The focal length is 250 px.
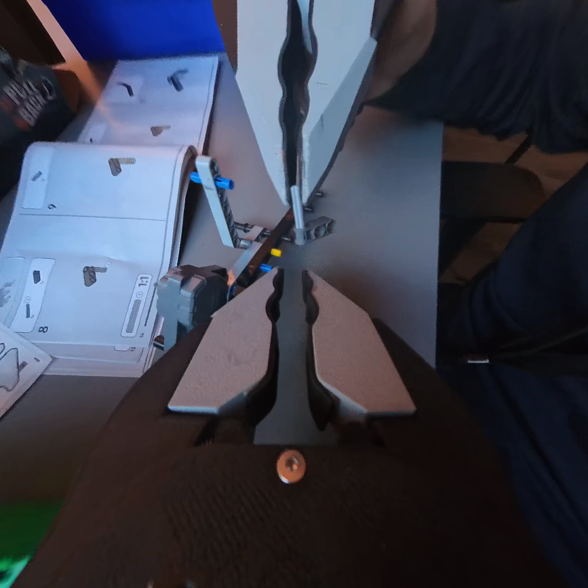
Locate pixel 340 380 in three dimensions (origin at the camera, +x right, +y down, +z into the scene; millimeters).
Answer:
(13, 25, 71)

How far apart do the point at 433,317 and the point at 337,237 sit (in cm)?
9.4

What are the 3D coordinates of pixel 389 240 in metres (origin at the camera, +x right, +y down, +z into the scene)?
(0.079, -0.044, 0.203)

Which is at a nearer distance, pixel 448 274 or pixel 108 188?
pixel 108 188

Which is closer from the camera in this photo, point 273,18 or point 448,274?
point 273,18

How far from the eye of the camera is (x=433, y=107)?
24.5 centimetres

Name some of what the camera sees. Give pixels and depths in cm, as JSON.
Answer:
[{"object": "thin grey axle", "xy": [297, 206], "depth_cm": 11.3}, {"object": "grey motor", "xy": [186, 300], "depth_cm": 12.4}, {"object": "grey table", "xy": [375, 254], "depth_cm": 19.8}, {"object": "light grey beam", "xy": [214, 203], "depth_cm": 13.5}, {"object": "open instruction booklet", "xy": [86, 242], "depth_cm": 18.7}, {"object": "black beam", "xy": [270, 242], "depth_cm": 17.7}]

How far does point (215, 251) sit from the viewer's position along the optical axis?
19.8 centimetres

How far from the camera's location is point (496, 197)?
1.050 feet

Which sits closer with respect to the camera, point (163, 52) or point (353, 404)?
point (353, 404)

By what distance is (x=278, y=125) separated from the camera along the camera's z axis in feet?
0.346

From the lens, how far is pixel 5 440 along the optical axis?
0.464ft

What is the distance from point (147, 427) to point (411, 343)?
158 mm

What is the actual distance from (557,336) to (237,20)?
0.817 feet

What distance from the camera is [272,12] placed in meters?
0.106

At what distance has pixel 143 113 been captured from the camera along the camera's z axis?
268mm

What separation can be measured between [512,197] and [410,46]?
0.272 metres

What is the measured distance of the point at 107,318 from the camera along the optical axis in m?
0.170
